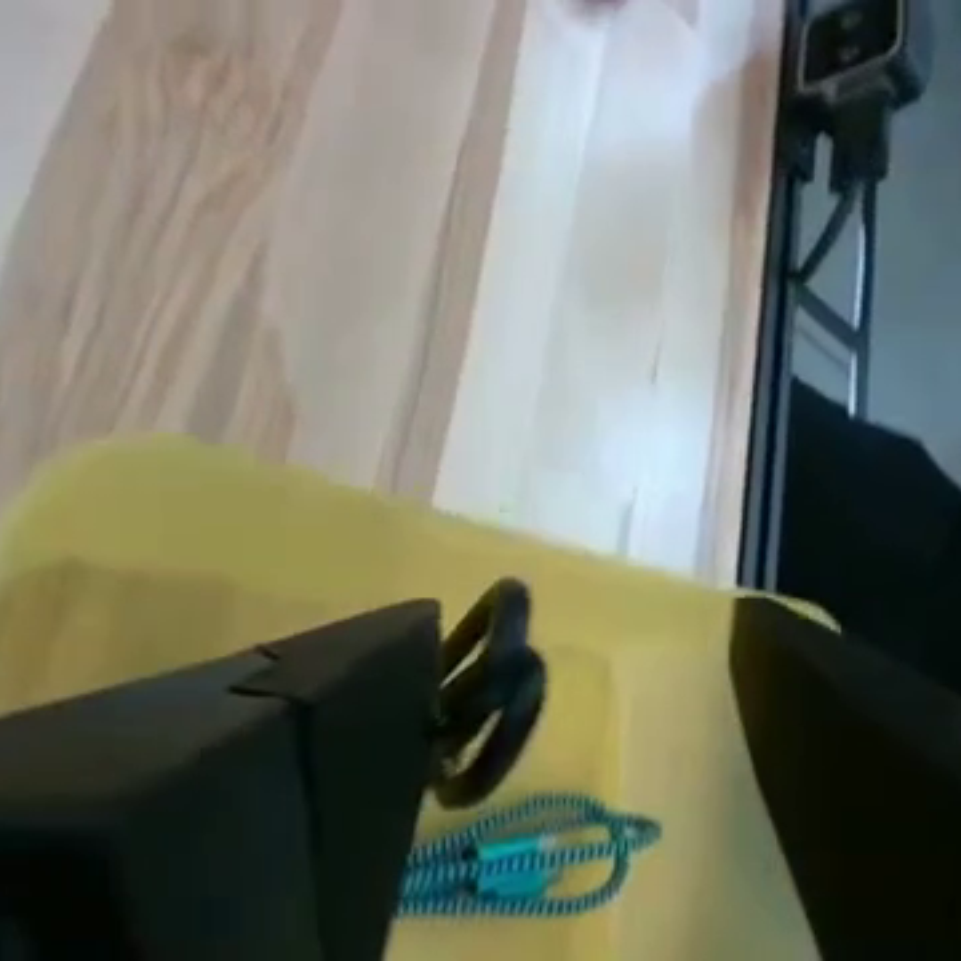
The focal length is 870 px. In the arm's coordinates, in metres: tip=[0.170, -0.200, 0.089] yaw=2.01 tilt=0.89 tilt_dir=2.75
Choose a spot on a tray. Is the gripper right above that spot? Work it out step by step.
Tray: at (153, 577)
Where the gripper would land: (235, 651)
Offset right in the picture ≈ -0.019 m
Offset up in the picture ≈ 0.014 m
Picture right, in the arm's axes = (cos(yaw), sin(yaw)) = (cos(2.01), sin(2.01)) = (-0.425, 0.905)
Picture up, in the arm's axes = (-sin(yaw), cos(yaw)) = (-0.905, -0.425)
Move = offset right × picture right + offset up × picture up = -0.019 × (-0.425, 0.905) + 0.014 × (-0.905, -0.425) = (-0.005, -0.023) m
Goal = tip + move = (0.170, -0.200) + (-0.005, -0.023) = (0.165, -0.223) m
Distance to move = √((-0.005)² + (-0.023)²) = 0.024 m
Lined up (within 0.02 m)? 0.024 ≥ 0.02, so no
